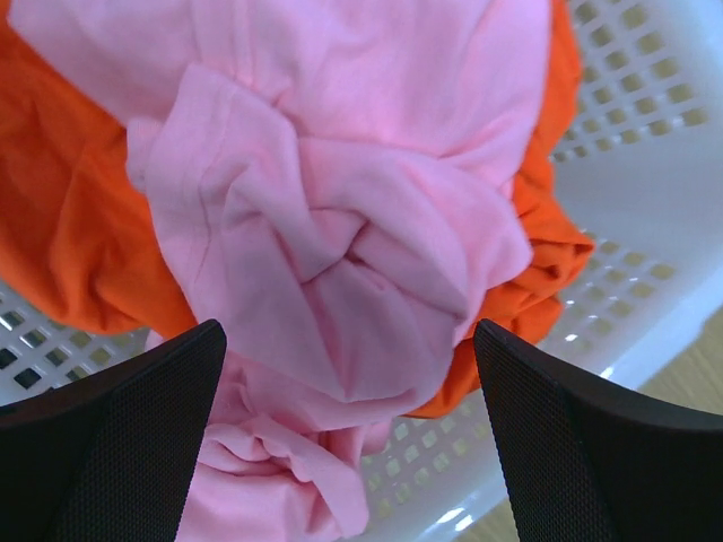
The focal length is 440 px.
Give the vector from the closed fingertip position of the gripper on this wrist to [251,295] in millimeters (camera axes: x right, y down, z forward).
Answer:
(-32, -12, 1)

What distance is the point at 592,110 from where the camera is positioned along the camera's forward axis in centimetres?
17.7

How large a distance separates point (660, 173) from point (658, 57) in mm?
45

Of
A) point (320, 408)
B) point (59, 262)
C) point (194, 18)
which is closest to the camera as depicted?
point (194, 18)

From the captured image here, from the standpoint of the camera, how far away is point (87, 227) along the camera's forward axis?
193 mm

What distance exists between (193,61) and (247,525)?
0.539 feet

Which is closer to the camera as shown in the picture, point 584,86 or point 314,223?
point 314,223

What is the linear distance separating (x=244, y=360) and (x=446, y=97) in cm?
11.9

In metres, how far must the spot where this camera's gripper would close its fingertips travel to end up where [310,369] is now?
0.02

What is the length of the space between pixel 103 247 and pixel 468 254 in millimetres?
157

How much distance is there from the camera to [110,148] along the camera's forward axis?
204 mm

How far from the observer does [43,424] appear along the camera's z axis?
0.224 feet

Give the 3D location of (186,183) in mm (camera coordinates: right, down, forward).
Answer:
(-58, -30, 143)

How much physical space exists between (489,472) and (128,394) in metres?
0.13

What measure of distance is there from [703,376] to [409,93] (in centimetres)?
28.4

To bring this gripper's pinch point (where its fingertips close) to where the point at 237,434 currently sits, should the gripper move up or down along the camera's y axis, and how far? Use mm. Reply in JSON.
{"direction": "down", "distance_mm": 39}

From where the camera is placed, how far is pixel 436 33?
125mm

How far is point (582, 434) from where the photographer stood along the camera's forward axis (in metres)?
0.08

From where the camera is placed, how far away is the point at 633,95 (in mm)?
160

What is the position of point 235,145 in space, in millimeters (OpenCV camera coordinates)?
(-40, -41, 137)

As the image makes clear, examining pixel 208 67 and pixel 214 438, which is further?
pixel 214 438

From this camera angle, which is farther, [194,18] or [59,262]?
[59,262]

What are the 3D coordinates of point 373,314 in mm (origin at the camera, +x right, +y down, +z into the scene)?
(3, 12, 145)

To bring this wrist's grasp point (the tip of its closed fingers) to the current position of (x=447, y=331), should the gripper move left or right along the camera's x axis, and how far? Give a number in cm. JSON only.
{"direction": "right", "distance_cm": 3.4}

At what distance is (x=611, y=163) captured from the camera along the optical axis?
0.617 feet

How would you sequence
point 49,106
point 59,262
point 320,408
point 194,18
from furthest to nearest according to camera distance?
point 49,106 > point 59,262 > point 320,408 > point 194,18

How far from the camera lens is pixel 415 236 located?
135 mm
